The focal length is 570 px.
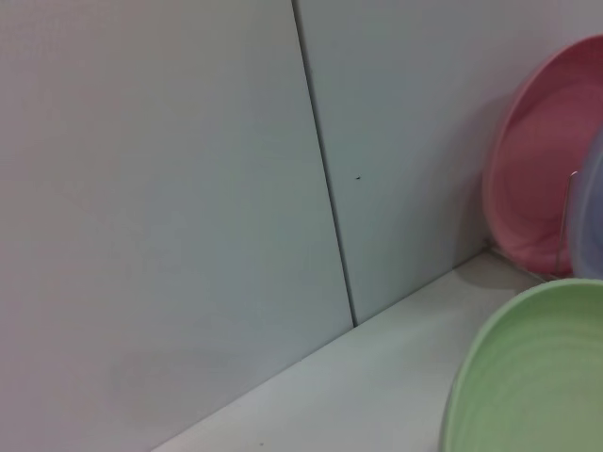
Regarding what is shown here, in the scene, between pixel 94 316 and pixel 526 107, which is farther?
pixel 526 107

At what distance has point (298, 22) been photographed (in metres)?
0.361

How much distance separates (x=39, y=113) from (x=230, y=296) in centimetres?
18.0

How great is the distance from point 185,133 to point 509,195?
289 mm

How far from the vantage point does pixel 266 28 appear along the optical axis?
353mm

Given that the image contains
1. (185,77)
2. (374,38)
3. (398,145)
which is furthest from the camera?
(398,145)

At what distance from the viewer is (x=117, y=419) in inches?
15.98

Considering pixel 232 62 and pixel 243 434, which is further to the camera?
pixel 243 434

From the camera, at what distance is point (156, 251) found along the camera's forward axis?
373 mm

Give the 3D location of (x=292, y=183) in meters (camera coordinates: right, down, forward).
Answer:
(-0.002, -0.033, 0.409)

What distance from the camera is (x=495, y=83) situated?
478 mm

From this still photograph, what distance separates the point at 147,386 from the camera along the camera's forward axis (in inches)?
16.10

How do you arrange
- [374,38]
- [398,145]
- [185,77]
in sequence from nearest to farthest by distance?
[185,77] → [374,38] → [398,145]

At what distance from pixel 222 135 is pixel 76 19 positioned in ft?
0.348

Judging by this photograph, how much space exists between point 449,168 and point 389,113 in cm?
9.2

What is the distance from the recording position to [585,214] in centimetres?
40.4

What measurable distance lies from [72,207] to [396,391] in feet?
0.873

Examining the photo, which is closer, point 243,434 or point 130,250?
point 130,250

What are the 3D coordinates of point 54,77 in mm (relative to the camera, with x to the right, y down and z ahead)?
(-126, -79, 303)

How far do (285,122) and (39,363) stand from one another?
0.719 ft

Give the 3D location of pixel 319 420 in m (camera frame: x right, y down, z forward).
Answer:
(0.018, 0.142, 0.427)

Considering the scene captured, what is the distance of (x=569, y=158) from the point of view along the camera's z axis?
1.684ft

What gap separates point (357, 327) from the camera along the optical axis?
19.69 inches
